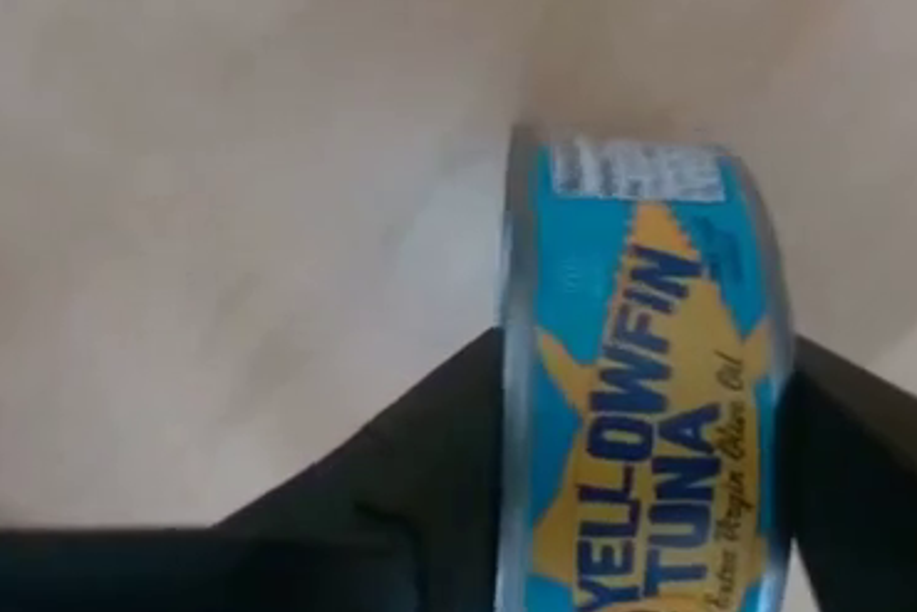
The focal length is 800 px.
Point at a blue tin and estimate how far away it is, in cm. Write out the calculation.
Pixel: (645, 397)
Opposite edges: (504, 397), (779, 411)
Apparent size = √((779 − 504)² + (411 − 397)²) = 275 px
Actual size ≈ 3.0 cm
Distance from the camera = focal length × actual size / apparent size = 800 × 3.0 / 275 = 8.7 cm
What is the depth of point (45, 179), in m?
0.15
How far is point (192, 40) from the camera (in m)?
0.14
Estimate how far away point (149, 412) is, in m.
0.17
